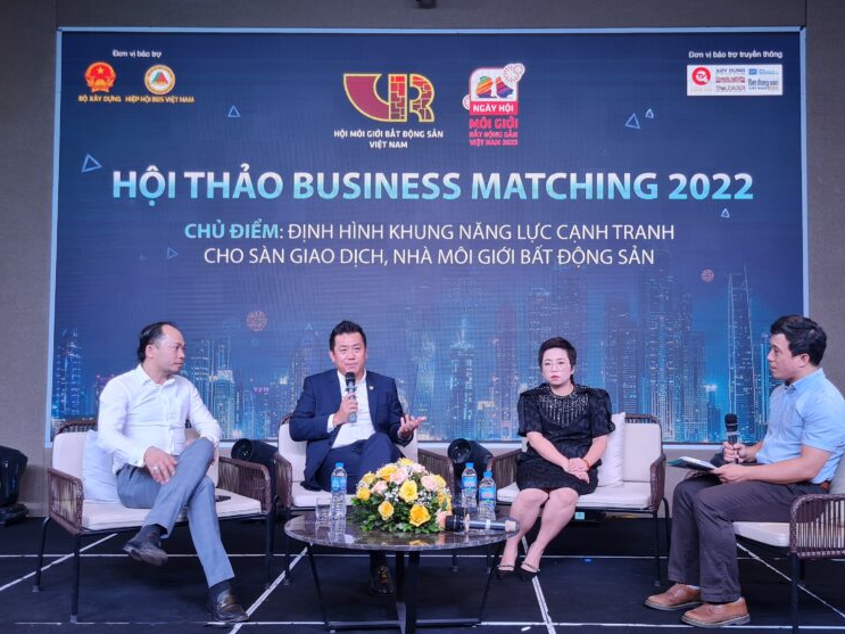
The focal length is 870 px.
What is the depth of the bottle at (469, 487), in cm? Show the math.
Edges: (469, 462), (468, 512)
Real size across the line of sight: about 20.2 cm
Apparent size = sqrt((469 - 468)^2 + (512 - 462)^2) = 50 px
Distance = focal length * real size / apparent size = 870 * 20.2 / 50 = 351.5 cm
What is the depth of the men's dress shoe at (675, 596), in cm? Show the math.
Edges: (645, 600), (700, 595)
Real size across the line of sight: about 23.6 cm
Apparent size = sqrt((700 - 645)^2 + (600 - 595)^2) = 55 px
Distance = focal length * real size / apparent size = 870 * 23.6 / 55 = 373.3 cm
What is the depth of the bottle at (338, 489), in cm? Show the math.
Edges: (339, 461), (337, 522)
Real size across the line of sight: about 24.3 cm
Apparent size = sqrt((339 - 337)^2 + (522 - 461)^2) = 61 px
Distance = focal length * real size / apparent size = 870 * 24.3 / 61 = 346.6 cm
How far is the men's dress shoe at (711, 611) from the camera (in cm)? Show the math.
Edges: (682, 619), (748, 611)
Real size across the line of sight: about 26.6 cm
Apparent size = sqrt((748 - 682)^2 + (619 - 611)^2) = 66 px
Distance = focal length * real size / apparent size = 870 * 26.6 / 66 = 350.6 cm
